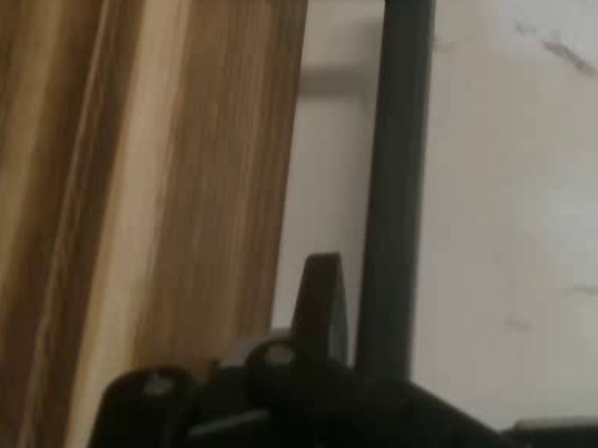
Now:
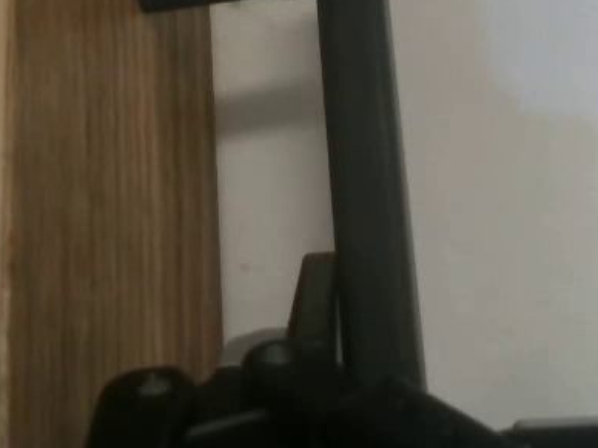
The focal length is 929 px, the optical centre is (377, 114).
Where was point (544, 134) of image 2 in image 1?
out of view
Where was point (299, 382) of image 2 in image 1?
on the gripper
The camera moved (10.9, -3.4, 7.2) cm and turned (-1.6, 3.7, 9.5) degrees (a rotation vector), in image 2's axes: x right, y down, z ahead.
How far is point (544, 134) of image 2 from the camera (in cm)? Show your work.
Same point in image 1: out of view, so can't triangulate
Depth by eye ≈ 25.4 cm
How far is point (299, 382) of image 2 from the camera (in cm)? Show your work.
Same point in image 1: it moves with the camera, so can't triangulate
Depth by eye ≈ 11.9 cm
